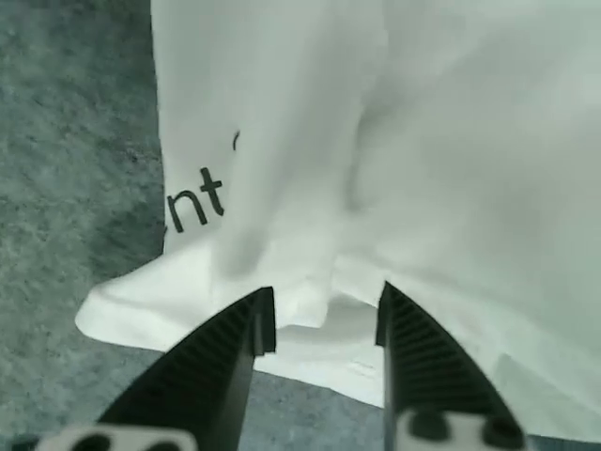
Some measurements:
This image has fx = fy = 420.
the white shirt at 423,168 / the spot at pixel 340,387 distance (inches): 4.1
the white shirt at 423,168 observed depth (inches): 6.1
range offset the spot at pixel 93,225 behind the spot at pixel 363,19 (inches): 1.3
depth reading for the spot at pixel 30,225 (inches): 6.4
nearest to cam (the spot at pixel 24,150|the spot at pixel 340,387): spot at pixel 24,150
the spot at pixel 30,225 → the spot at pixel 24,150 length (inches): 1.2
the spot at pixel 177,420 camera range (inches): 3.1
